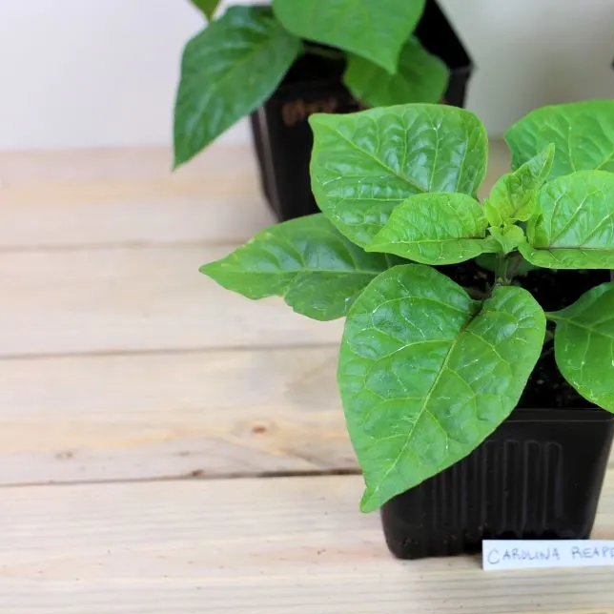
**Question:** In this picture, how far from the camera is the white paper label in centimeters?
**Answer:** 62.9

**Question:** If I'm looking through this camera, how far away is the young pepper plant located at <500, 328> in centimeters?
**Answer:** 53.7

**Question:** Give the depth of the large green leaf located at <431, 374> relative to the camera. Measure in centimeters.
**Answer:** 53.1

